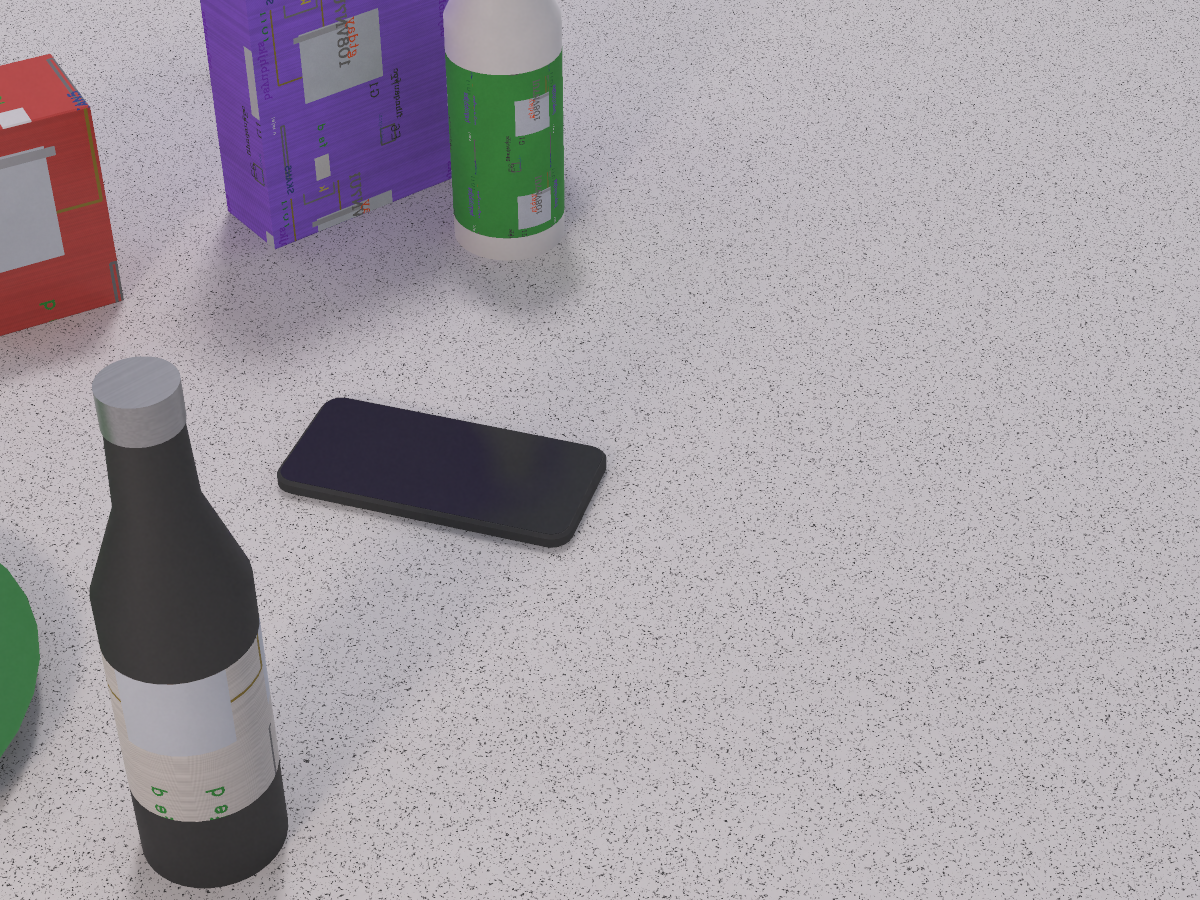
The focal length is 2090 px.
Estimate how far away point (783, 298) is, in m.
1.161
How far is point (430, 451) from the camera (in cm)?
104.2
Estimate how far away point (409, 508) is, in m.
1.009
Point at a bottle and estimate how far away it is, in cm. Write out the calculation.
Pixel: (181, 645)
Edges: (98, 637), (257, 605)
Size in pixels = √((257 − 98)² + (637 − 605)²) = 162 px
Actual size ≈ 5.8 cm
Distance from the camera = focal length × actual size / size in pixels = 2090 × 5.8 / 162 = 74.8 cm
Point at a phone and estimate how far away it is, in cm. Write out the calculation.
Pixel: (444, 471)
Edges: (297, 442), (590, 500)
Size in pixels = √((590 − 297)² + (500 − 442)²) = 299 px
Actual size ≈ 15.4 cm
Distance from the camera = focal length × actual size / size in pixels = 2090 × 15.4 / 299 = 107.6 cm
